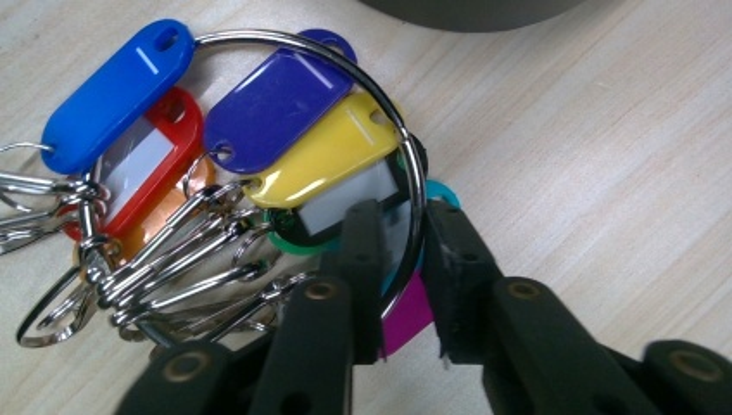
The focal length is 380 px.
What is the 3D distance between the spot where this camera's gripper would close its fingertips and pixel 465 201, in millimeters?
24

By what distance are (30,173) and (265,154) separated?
6.1 cm

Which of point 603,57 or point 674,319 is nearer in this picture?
point 603,57

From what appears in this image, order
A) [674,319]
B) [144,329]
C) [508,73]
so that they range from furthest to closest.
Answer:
[674,319]
[508,73]
[144,329]

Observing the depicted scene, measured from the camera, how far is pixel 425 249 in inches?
3.52

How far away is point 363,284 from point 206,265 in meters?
0.059

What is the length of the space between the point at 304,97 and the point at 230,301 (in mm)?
62

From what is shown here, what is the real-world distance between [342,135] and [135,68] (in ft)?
0.175

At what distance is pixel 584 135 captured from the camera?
0.122m

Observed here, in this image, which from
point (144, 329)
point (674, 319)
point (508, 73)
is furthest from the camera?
point (674, 319)

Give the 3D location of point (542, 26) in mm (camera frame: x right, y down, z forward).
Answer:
(55, -56, 115)

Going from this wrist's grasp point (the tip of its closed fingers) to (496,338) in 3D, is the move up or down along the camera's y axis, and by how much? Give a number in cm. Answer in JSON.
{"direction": "down", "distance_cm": 1.7}

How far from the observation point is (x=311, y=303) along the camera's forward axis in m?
0.065

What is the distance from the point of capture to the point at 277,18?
0.334 ft

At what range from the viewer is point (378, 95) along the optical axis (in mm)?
102

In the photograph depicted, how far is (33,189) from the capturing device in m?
0.094

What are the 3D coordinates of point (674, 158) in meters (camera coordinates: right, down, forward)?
(0.108, -0.017, 0.130)

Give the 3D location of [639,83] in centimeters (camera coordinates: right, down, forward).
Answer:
(9.1, -4.1, 12.3)

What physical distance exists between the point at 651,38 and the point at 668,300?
0.094 m

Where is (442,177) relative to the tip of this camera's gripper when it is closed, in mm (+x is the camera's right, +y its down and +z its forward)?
(14, -16, 4)

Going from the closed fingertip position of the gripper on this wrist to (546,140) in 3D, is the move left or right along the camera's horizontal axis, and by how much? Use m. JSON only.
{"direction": "right", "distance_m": 0.048}

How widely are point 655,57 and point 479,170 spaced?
2.79 inches

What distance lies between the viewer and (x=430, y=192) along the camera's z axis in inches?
4.04

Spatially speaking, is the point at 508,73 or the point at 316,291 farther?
the point at 508,73

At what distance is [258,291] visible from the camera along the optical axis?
0.109 meters

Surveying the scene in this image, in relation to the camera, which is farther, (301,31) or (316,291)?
(301,31)

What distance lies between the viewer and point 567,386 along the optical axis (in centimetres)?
4.8
